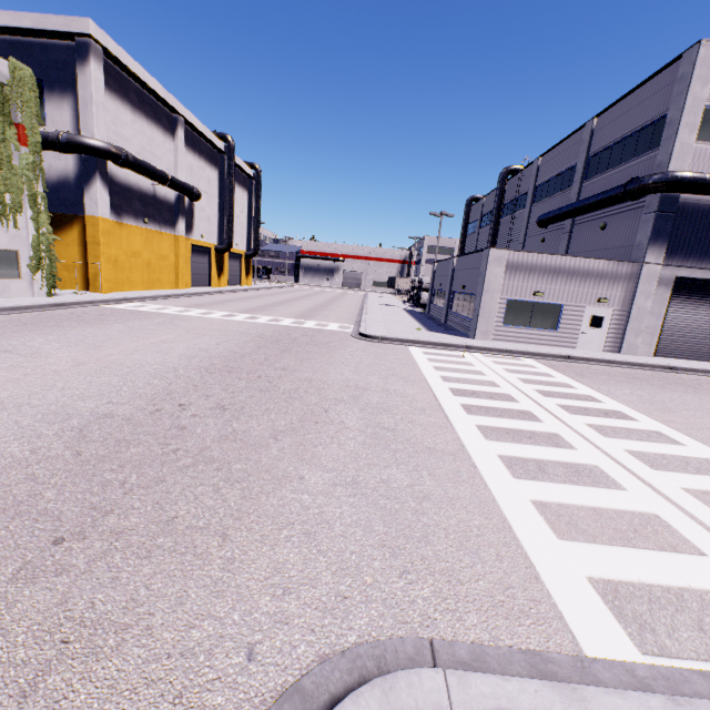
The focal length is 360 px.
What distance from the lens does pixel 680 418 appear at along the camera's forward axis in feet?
32.6

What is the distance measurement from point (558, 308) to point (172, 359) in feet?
62.6

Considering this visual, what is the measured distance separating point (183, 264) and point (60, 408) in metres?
31.0

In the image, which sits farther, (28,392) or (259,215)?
(259,215)

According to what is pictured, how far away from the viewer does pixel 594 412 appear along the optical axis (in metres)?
9.76

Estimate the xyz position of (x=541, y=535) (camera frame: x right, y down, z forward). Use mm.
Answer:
(2376, 2291, 4512)

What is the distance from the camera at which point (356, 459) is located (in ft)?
19.5

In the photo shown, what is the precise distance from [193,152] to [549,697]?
42.8 meters

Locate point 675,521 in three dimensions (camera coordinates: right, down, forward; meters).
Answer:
(4.58, 2.39, 5.08)

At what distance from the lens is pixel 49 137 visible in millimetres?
21172

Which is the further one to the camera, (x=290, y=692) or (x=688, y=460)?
(x=688, y=460)

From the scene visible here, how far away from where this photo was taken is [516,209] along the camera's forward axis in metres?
36.9

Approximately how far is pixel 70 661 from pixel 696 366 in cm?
2466

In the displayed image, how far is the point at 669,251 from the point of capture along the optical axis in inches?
731

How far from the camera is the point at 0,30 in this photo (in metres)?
21.1

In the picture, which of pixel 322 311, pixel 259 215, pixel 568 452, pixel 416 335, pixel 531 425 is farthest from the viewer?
pixel 259 215

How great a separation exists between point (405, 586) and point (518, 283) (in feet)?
61.6

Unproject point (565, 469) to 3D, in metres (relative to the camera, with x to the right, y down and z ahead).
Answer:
(3.73, 2.04, 6.30)

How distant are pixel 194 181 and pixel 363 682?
41.6 m

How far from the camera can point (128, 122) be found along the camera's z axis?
25.5 meters

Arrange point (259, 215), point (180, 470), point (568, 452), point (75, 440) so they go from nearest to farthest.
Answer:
point (180, 470)
point (75, 440)
point (568, 452)
point (259, 215)

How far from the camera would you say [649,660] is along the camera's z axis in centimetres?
305

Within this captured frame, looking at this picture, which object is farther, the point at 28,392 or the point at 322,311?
the point at 322,311
